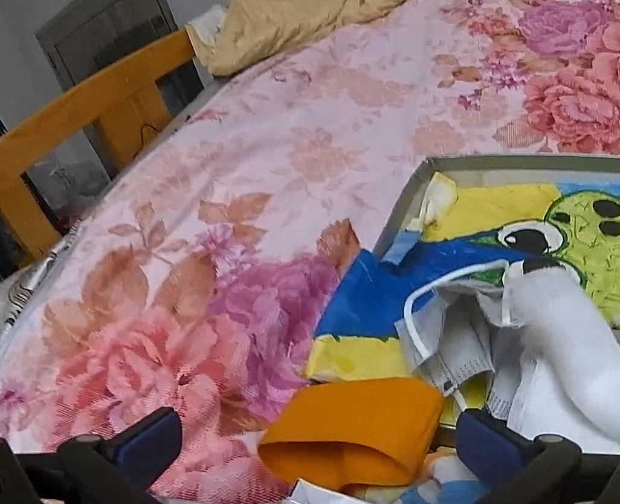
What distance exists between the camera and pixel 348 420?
175 millimetres

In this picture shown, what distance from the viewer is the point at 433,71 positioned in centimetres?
50.3

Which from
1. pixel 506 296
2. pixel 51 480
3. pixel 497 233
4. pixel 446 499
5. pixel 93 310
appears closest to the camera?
pixel 51 480

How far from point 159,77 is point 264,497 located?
690 millimetres

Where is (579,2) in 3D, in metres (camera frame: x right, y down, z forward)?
(0.356, -0.351, 0.456)

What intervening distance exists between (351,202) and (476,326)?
0.198 metres

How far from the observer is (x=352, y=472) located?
175mm

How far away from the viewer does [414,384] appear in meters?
0.182

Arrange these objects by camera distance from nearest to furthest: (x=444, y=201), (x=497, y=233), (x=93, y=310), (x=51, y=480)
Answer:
(x=51, y=480) < (x=93, y=310) < (x=497, y=233) < (x=444, y=201)

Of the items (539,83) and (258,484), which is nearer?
(258,484)

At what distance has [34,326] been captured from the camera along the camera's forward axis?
0.279 meters

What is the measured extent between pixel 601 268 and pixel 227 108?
0.377 metres

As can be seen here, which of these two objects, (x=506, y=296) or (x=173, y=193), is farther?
(x=173, y=193)

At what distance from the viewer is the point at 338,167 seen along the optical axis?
1.392 feet

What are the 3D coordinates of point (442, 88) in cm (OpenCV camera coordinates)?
(15.0, -19.1, 47.9)

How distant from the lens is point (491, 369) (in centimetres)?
19.5

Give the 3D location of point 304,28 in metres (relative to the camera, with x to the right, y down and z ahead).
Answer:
(-0.010, -0.369, 0.672)

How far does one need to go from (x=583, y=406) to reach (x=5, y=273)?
7.722 ft

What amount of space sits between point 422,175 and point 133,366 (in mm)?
273

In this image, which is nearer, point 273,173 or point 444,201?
point 444,201

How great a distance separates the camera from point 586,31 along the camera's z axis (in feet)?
1.441

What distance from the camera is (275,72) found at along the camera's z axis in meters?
0.518

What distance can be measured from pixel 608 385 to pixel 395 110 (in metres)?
0.402
